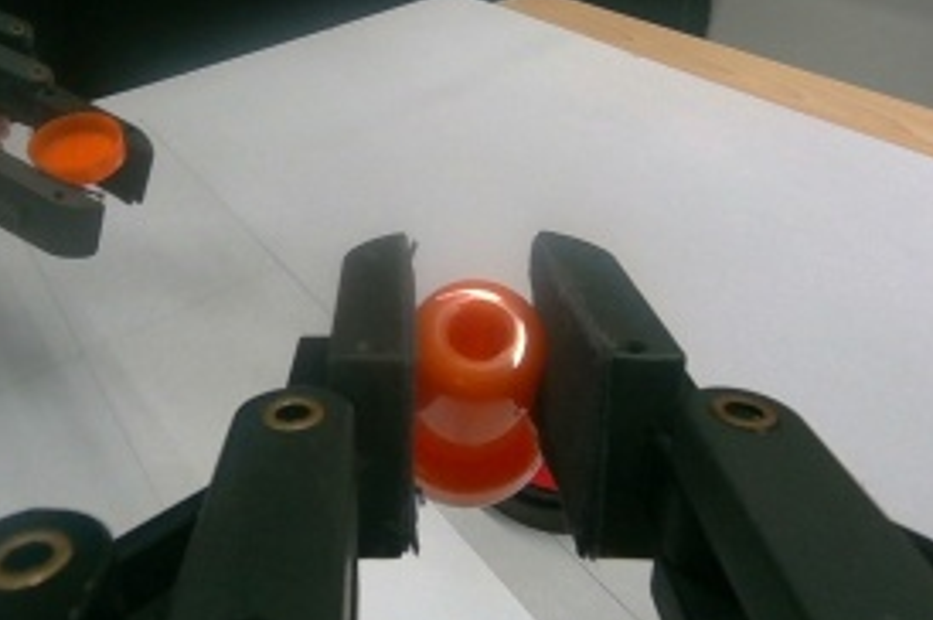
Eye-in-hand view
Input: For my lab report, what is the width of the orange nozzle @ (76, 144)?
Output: Around 2.6 centimeters
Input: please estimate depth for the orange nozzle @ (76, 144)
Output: Around 21.6 centimeters
